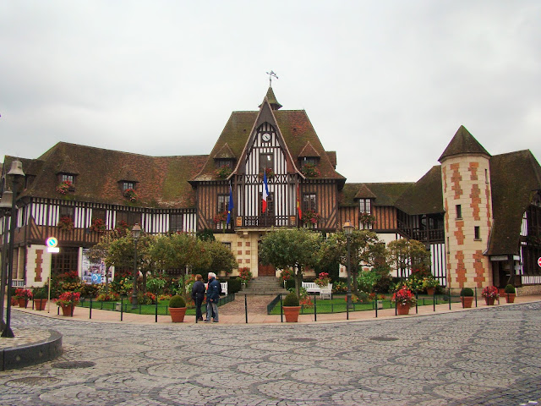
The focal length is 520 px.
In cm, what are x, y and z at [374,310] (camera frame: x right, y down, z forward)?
(427, 445, 2131)

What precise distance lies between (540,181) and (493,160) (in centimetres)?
415

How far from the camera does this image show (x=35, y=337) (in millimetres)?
11062

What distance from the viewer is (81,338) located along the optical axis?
44.0 ft

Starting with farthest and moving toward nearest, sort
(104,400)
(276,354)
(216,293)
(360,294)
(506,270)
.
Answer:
1. (506,270)
2. (360,294)
3. (216,293)
4. (276,354)
5. (104,400)

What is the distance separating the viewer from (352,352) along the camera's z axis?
1105 centimetres

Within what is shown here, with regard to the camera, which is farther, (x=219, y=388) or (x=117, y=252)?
(x=117, y=252)

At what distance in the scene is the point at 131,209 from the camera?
35750 millimetres

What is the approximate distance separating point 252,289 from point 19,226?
15.8 meters

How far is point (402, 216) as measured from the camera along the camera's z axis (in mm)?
36000

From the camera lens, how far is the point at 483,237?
30.9 meters

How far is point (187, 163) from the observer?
131ft

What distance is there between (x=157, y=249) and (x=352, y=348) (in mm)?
14340

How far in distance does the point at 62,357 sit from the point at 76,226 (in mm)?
24409

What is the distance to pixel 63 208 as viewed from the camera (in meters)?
33.0

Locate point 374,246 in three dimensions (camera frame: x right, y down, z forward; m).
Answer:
(5.14, 2.16, 25.64)

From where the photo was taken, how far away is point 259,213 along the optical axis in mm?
34188

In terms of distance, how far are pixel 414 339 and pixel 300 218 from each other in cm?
2148

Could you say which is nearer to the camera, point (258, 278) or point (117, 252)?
point (117, 252)

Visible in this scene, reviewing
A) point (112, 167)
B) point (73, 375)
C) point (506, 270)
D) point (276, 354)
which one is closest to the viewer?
point (73, 375)

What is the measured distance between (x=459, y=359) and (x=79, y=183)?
29845mm

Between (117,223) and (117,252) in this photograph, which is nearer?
(117,252)

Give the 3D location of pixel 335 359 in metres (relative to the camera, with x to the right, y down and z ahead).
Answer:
(1.27, 3.07, 10.11)
